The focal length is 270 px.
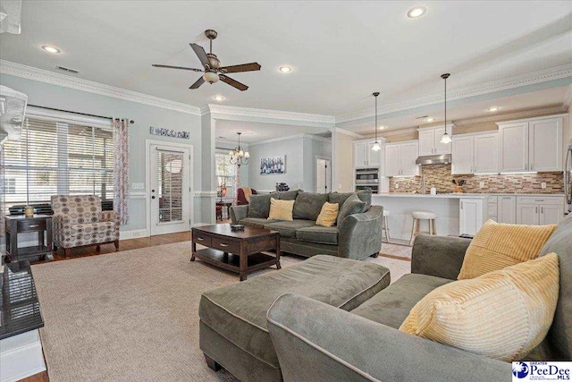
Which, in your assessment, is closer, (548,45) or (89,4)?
(89,4)

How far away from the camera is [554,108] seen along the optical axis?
5395 millimetres

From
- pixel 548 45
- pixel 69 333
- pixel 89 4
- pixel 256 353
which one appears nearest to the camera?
pixel 256 353

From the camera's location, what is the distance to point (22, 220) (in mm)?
3766

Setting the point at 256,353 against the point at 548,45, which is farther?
the point at 548,45

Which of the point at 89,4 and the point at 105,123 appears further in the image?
the point at 105,123

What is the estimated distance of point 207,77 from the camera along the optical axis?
3.22m

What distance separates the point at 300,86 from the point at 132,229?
14.3ft

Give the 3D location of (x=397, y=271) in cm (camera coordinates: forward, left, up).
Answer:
(335, -137, -99)

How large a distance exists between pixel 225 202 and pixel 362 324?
9170 millimetres

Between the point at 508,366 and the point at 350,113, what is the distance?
665cm

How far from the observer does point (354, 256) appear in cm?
340

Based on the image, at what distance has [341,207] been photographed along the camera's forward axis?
12.8 feet

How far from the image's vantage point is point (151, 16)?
2.99 meters

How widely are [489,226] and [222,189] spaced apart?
8810mm

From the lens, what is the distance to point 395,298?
1.39 m

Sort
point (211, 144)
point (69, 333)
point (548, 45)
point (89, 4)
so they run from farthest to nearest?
point (211, 144), point (548, 45), point (89, 4), point (69, 333)

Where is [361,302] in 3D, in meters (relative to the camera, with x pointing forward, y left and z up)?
(1.57, -0.44, -0.65)

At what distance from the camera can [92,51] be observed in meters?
3.78

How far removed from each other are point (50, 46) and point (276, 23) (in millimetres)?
3109

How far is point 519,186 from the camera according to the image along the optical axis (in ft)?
18.8

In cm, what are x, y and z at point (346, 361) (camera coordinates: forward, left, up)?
(73, -16, -46)

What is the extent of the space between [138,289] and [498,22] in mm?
4903
